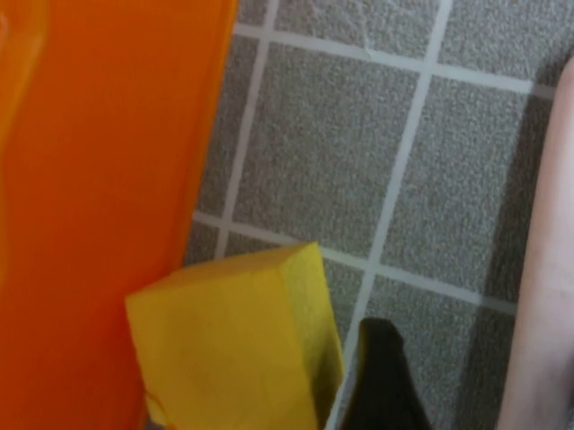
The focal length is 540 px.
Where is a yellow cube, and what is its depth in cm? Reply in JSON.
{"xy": [234, 335], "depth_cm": 10.1}
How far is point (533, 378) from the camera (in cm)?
11.5
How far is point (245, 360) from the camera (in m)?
0.10
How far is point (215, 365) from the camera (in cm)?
10.3
